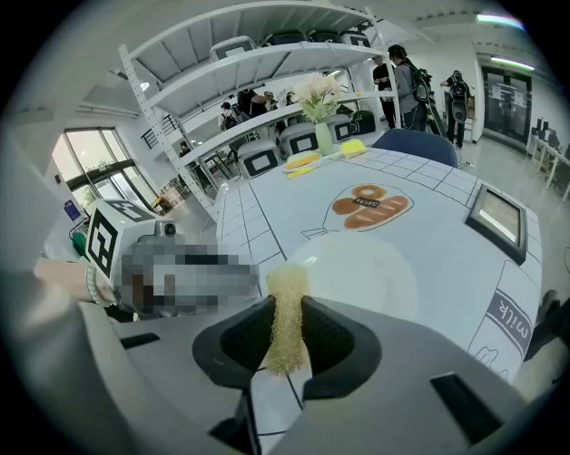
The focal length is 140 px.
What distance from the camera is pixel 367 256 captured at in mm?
150

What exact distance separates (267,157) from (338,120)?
30.18 inches

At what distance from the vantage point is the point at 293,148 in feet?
3.397

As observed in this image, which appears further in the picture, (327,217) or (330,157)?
(330,157)

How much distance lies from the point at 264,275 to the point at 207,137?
227.36 inches

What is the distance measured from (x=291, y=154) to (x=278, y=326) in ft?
3.917

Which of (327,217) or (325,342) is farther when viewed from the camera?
(327,217)

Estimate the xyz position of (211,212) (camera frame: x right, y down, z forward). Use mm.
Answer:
(-500, -104, 876)

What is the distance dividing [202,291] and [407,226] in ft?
0.866

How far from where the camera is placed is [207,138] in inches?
159.59

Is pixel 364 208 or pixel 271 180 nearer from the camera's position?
pixel 364 208

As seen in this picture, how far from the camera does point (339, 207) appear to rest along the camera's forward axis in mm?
244

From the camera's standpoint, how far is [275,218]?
0.292 metres

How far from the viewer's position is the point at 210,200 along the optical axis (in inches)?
34.70

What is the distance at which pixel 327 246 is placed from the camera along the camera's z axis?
0.596 feet

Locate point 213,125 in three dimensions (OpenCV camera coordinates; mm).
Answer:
(-2517, -3598, 3889)

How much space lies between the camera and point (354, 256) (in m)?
0.158
